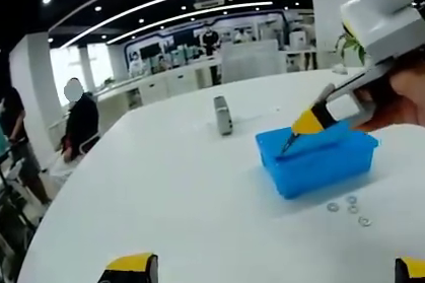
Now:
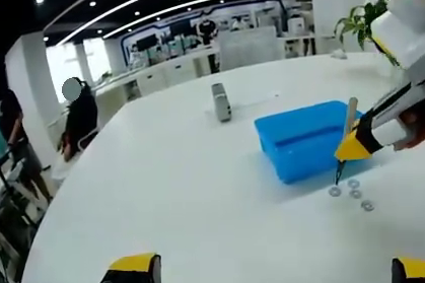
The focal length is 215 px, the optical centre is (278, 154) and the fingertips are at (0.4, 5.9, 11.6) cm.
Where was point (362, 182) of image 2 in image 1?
[359, 197]
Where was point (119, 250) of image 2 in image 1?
[116, 251]
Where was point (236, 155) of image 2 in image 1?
[236, 168]
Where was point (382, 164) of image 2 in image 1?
[379, 180]
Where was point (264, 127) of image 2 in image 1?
[264, 142]
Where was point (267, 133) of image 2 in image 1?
[267, 148]
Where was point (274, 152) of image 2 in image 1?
[274, 167]
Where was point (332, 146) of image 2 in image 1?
[331, 162]
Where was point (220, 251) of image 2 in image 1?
[219, 259]
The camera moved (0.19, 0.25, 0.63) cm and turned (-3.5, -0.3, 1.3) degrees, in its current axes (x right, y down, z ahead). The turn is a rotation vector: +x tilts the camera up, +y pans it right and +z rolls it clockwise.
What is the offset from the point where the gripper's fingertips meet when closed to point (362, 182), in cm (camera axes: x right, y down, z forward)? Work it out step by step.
Same point in image 1: (359, 197)
Lens distortion: small
Without the rotation = (359, 197) rotated by (3.5, 0.3, -1.3) degrees = (360, 182)
Disparity in x = 360 - 362 = -2 px, too small to triangulate
Depth ≈ 27.7 cm
Right of the camera ≈ 11.4 cm
Down from the camera ≈ 3.7 cm
From the fingertips = (right, down, depth) - fingertips = (11.4, 3.7, 27.7) - (0.4, 5.9, 11.6) = (11.0, -2.2, 16.1) cm
Would the fingertips close on that exact spot? no
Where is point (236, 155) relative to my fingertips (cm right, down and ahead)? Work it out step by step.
Same point in image 1: (236, 168)
Lens distortion: small
Without the rotation = (236, 168) rotated by (3.5, 0.3, -1.3) degrees = (237, 156)
Disparity in x = 237 - 236 = 1 px, too small to triangulate
Depth ≈ 36.6 cm
Right of the camera ≈ -7.3 cm
Down from the camera ≈ 0.1 cm
From the fingertips = (right, down, depth) - fingertips = (-7.3, 0.1, 36.6) - (0.4, 5.9, 11.6) = (-7.7, -5.8, 25.0) cm
Would the fingertips close on that exact spot? no
